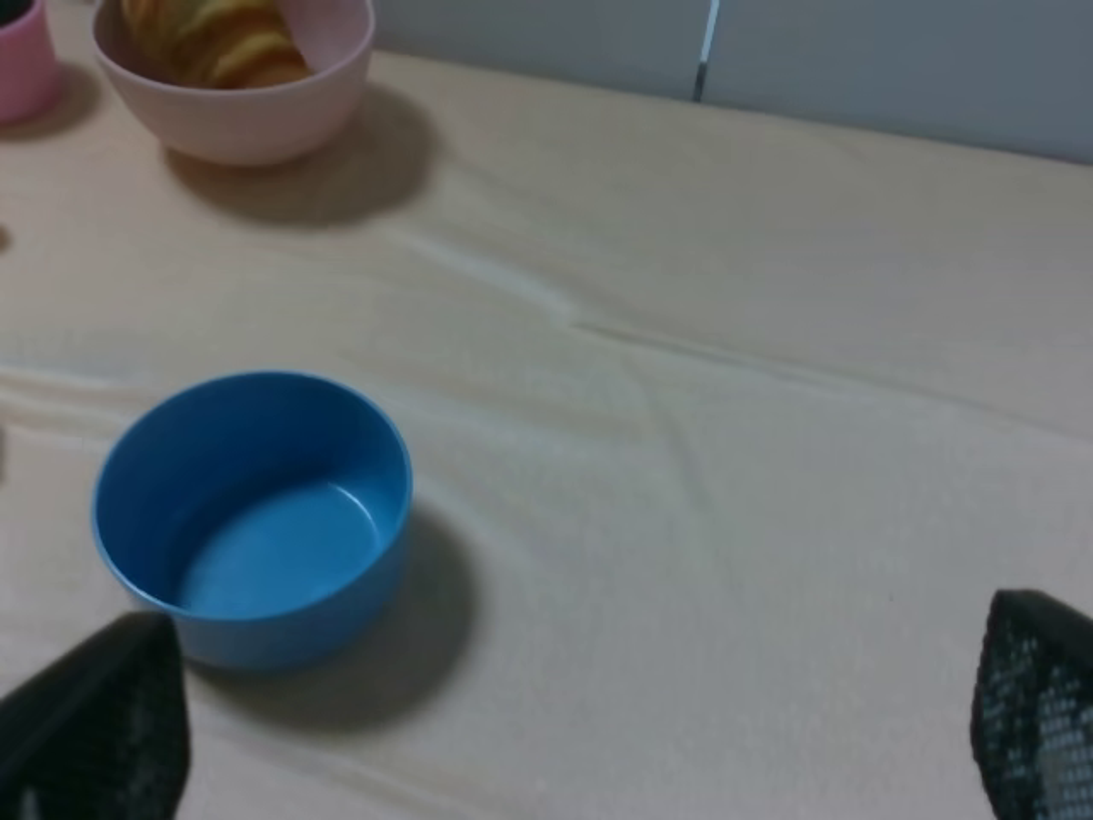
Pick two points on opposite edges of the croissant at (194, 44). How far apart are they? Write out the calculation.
Physical size ≈ 8.0 cm
Edge pixels: (137, 44), (294, 44)
Apparent size = 294 - 137 = 157 px
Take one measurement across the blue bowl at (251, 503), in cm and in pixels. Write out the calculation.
Physical size ≈ 11.9 cm
Edge pixels: (166, 403), (367, 624)
Apparent size = √((367 - 166)² + (624 - 403)²) = 299 px
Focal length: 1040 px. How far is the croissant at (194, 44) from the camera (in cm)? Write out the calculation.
Distance from the camera = focal length · physical size / apparent size = 1040 · 8.0 / 157 = 53.0 cm
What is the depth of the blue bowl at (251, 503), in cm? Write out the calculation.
Distance from the camera = focal length · physical size / apparent size = 1040 · 11.9 / 299 = 41.4 cm
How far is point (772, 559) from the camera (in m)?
0.452
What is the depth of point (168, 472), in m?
0.425
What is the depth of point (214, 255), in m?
0.545
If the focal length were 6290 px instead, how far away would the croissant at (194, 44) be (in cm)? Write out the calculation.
Distance from the camera = focal length · physical size / apparent size = 6290 · 8.0 / 157 = 320.5 cm
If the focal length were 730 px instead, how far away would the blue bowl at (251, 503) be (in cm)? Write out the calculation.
Distance from the camera = focal length · physical size / apparent size = 730 · 11.9 / 299 = 29.1 cm
